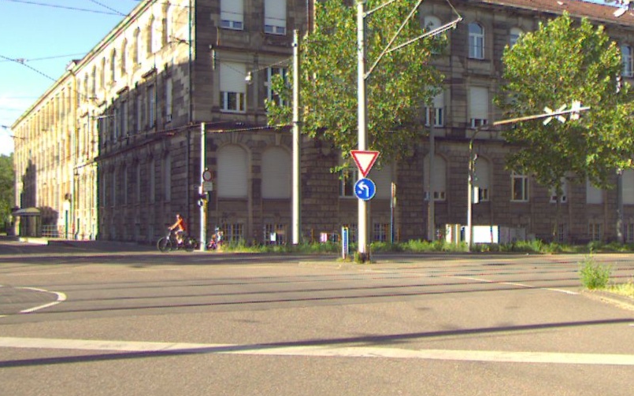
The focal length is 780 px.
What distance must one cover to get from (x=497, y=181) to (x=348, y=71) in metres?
18.0

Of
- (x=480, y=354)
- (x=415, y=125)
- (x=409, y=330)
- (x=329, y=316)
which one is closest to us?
(x=480, y=354)

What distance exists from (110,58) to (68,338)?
54.4 meters

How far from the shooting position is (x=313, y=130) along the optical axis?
44162mm

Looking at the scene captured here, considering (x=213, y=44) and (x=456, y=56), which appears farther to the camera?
(x=456, y=56)

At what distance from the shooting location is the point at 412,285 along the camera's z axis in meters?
14.0

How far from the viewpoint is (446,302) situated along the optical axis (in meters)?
11.7

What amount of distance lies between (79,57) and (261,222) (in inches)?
1290

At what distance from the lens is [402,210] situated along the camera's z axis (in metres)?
47.0

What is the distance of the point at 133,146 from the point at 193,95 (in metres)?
11.8

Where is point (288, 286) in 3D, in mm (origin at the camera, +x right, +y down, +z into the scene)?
(-502, 1500, 13557)

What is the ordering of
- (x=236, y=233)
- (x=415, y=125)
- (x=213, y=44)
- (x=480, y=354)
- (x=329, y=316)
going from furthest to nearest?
1. (x=415, y=125)
2. (x=213, y=44)
3. (x=236, y=233)
4. (x=329, y=316)
5. (x=480, y=354)

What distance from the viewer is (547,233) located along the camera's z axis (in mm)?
44496

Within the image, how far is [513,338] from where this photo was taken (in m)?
8.71

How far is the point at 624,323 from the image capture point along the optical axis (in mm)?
9958

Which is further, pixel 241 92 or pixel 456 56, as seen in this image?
pixel 456 56

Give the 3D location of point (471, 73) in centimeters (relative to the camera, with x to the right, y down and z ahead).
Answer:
(1005, -778, 5105)

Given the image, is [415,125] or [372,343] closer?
[372,343]

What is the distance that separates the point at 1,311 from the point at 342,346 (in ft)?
15.4

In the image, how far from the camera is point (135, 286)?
530 inches

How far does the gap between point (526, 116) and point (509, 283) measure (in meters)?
31.1

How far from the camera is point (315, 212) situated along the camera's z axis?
145 feet

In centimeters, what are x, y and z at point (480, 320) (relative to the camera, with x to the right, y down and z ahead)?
(208, 149, 989)
